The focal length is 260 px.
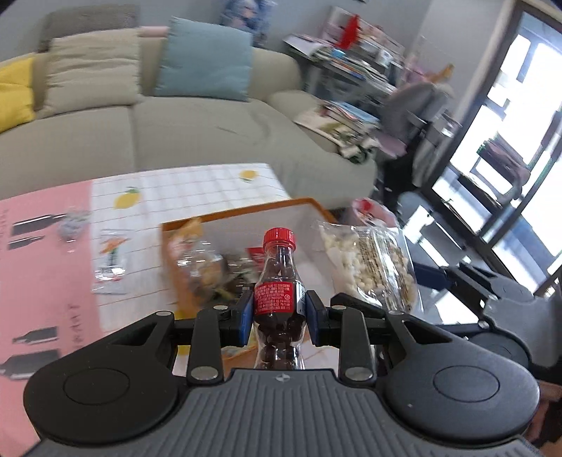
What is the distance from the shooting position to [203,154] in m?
0.702

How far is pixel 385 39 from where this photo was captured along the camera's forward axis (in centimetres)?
134.6

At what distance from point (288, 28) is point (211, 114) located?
93.7 cm

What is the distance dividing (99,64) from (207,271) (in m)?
0.986

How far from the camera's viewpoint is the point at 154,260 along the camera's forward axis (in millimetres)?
414

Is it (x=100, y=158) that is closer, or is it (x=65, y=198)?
(x=65, y=198)

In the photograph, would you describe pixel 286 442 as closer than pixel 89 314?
Yes

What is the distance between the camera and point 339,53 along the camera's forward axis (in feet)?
4.268

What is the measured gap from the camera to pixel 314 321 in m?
0.108

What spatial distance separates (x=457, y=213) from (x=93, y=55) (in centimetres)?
246.3

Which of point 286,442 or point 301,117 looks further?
point 301,117

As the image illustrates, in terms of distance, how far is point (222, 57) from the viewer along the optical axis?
961 mm

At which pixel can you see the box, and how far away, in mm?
(246, 211), 410 mm

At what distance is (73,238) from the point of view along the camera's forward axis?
0.377 meters

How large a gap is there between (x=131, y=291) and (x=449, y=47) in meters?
2.480

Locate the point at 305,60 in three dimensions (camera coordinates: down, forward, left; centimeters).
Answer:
(-108.6, 136.4, -14.6)

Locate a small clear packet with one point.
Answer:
(72, 225)

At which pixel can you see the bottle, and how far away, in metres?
(277,281), 0.135 metres

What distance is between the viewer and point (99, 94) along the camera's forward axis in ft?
2.270

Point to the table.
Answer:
(196, 182)

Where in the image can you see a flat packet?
(110,260)

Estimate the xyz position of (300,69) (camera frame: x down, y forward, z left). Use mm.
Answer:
(-1033, 1394, -118)
